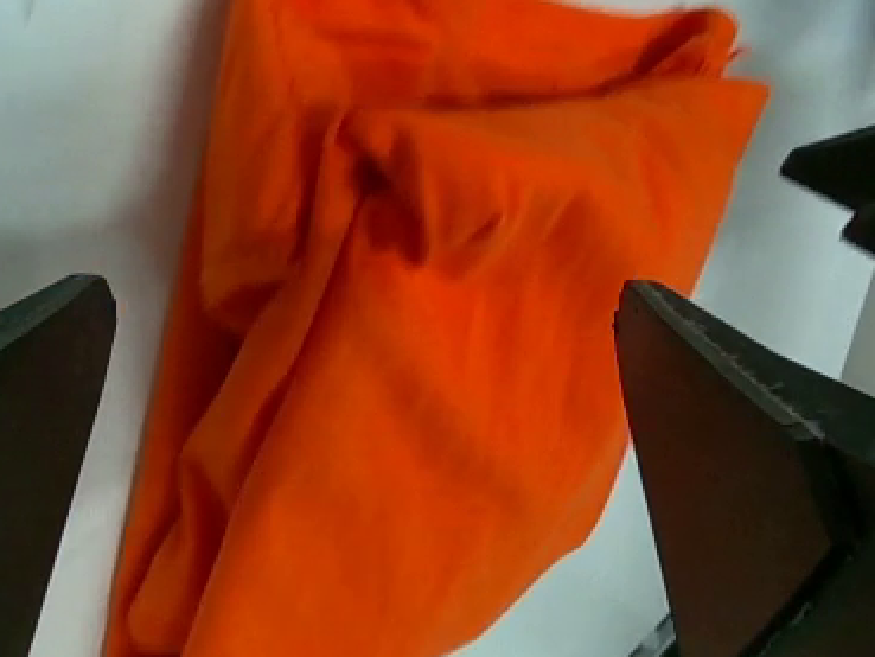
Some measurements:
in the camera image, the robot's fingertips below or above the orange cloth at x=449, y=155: below
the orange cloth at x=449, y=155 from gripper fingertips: 5.3 cm
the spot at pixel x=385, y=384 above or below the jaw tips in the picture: below
